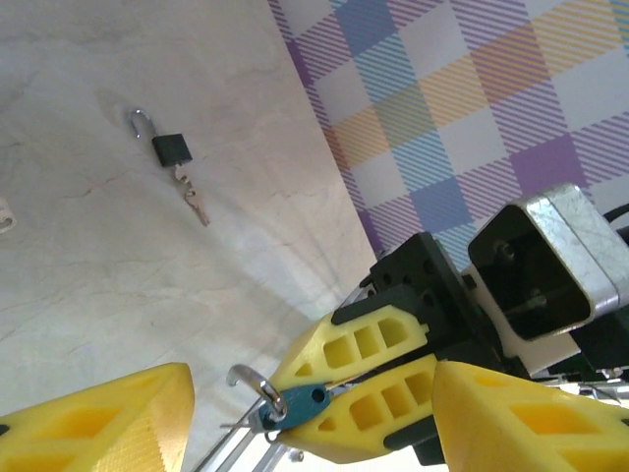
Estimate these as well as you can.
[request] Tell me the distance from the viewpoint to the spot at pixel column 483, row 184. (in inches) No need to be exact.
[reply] 26 in.
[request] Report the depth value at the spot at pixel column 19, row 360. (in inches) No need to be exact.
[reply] 9 in.
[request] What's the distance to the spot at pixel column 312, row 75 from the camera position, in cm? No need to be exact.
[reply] 73 cm.
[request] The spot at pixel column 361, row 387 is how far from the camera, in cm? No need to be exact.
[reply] 14 cm.
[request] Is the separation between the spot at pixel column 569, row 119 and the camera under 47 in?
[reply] Yep.
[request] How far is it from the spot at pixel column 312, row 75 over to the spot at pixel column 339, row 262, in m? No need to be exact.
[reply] 0.38 m.
